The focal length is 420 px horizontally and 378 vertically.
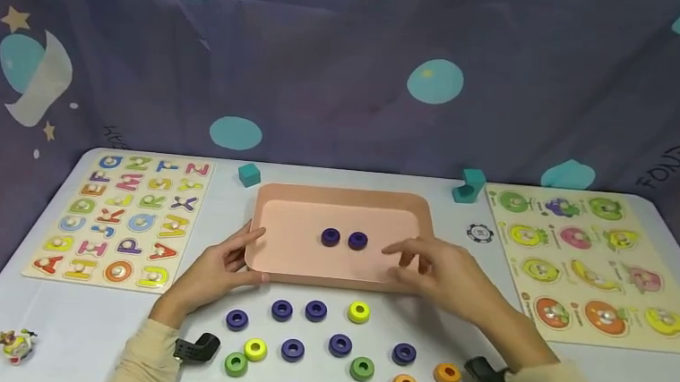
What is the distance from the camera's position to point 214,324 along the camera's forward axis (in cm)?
53.2

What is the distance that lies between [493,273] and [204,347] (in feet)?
1.380

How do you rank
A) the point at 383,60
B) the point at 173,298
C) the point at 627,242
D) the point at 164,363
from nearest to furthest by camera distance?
1. the point at 164,363
2. the point at 173,298
3. the point at 383,60
4. the point at 627,242

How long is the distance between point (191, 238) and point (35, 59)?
14.78 inches

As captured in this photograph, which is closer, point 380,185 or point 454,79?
point 454,79

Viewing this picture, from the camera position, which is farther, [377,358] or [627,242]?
[627,242]

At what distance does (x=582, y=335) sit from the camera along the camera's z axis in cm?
58.7

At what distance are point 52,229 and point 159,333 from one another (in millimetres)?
309

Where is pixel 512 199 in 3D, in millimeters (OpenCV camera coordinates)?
(278, 16, 749)

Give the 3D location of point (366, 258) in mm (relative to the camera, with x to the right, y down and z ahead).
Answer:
(38, 112, 638)

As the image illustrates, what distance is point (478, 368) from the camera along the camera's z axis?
0.491m

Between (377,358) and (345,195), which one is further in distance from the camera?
(345,195)

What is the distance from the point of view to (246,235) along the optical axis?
587 millimetres

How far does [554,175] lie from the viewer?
30.70 inches

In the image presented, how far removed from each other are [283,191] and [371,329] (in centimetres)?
28.4

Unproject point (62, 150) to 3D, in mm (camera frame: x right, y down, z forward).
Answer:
(-492, -81, 681)

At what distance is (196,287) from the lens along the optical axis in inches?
19.94

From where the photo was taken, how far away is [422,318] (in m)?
0.577

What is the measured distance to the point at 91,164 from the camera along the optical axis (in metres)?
0.704

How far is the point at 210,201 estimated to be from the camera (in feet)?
2.220

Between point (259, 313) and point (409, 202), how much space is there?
1.072ft

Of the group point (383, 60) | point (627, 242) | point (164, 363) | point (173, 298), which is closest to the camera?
point (164, 363)

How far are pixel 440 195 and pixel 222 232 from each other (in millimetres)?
374
